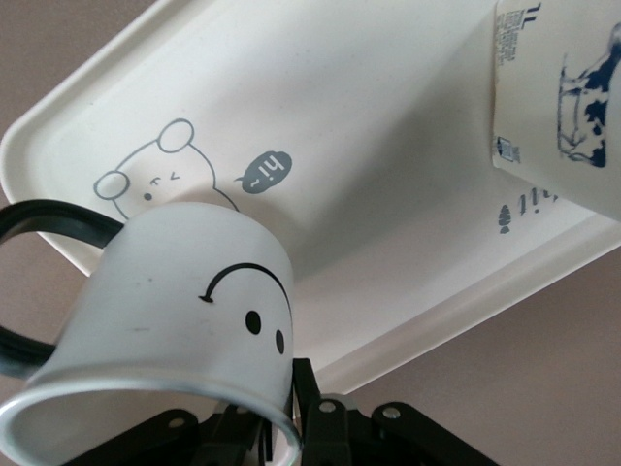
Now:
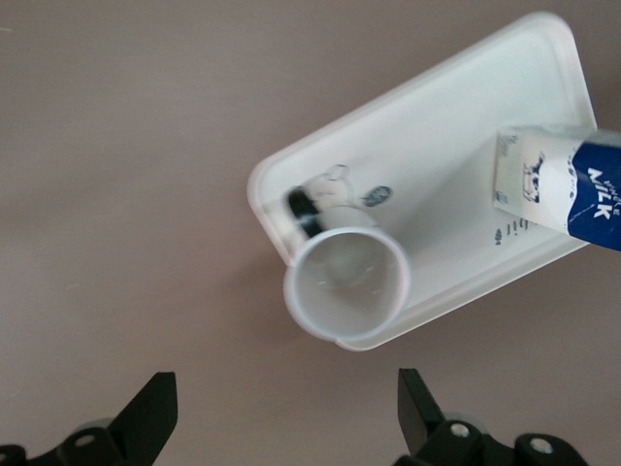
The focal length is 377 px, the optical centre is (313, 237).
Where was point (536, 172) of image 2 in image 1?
[599, 86]
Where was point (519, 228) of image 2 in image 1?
[543, 200]
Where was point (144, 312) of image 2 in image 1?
out of view
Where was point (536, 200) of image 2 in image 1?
[594, 159]
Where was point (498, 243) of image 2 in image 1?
[504, 229]
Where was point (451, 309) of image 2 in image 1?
[429, 345]
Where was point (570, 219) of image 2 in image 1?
out of view
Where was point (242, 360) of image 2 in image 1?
hidden
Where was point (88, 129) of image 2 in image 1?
out of view
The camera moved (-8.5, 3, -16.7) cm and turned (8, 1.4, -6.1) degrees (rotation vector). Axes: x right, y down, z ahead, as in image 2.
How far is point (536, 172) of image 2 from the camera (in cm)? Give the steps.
In image 1: (599, 86)
Lens distortion: small
Corrected for the turn = (599, 86) rotated by (-8, -1.4, 6.1) degrees = (585, 175)
Disparity in x = 585 - 536 = 49 px
Pixels from centre = 585 - 313 = 272 px
Depth = (focal length · move right - pixels from centre · move ahead) / disparity = (377 · (-8.5) - 272 · (-16.7)) / 49 = (-3204.5 - (-4542.4)) / 49 = 1337.9 / 49 = 27.3 cm
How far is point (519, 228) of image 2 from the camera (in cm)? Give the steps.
In image 1: (543, 200)
Lens distortion: small
Corrected for the turn = (543, 200) rotated by (-8, -1.4, 6.1) degrees = (530, 277)
Disparity in y = 277 - 228 = 49 px
Pixels from centre = 277 - 237 = 40 px
Depth = (focal length · move down - pixels from centre · move ahead) / disparity = (377 · 3 - 40 · (-16.7)) / 49 = (1131 - (-668)) / 49 = 1799 / 49 = 36.7 cm
